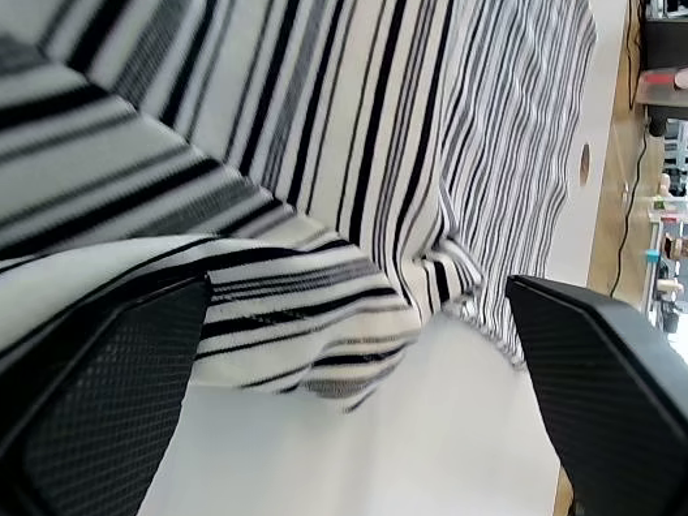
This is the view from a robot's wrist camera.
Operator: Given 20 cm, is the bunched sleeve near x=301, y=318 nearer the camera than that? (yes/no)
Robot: Yes
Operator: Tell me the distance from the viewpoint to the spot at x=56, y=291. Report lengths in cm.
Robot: About 7.8 cm from the camera.
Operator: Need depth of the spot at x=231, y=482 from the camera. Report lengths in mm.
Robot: It's 122 mm away.
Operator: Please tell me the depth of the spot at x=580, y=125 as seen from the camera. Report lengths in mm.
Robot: 391 mm.
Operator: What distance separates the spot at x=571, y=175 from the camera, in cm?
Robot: Somewhere near 39.0 cm.
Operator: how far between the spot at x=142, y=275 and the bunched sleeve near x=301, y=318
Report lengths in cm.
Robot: Around 4.4 cm.
